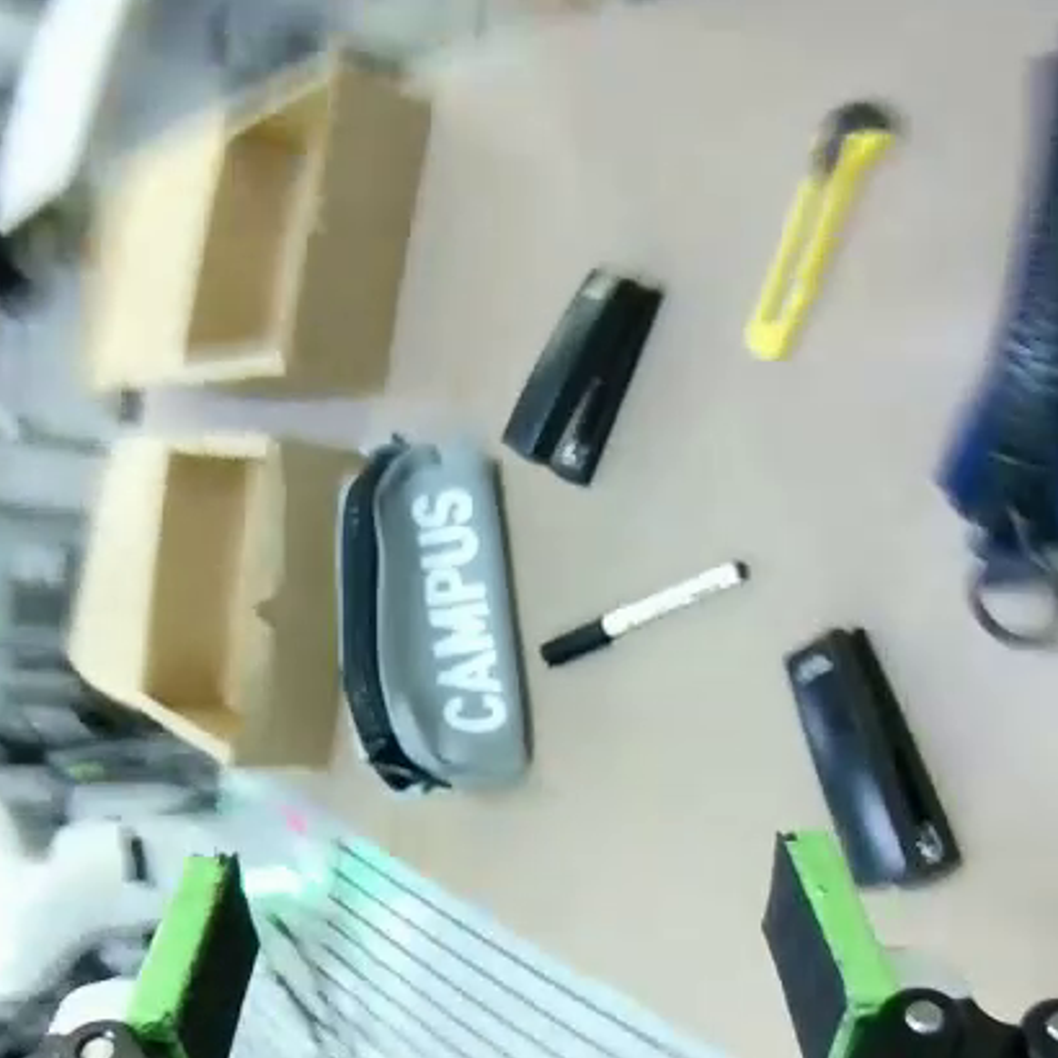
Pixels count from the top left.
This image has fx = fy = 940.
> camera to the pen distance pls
51.5 centimeters
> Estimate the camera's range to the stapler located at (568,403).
49.4 centimeters
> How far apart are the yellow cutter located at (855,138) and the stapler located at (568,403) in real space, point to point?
20.9 centimeters
